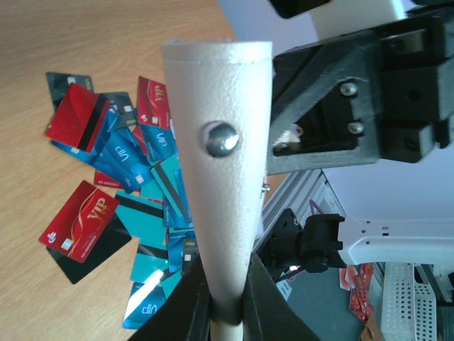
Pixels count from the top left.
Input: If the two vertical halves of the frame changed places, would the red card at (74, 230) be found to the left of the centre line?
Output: no
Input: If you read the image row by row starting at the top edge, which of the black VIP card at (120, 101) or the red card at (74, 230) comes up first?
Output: the black VIP card
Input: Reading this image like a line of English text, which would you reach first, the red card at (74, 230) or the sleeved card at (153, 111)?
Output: the red card
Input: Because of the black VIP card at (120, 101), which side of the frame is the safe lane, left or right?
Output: right
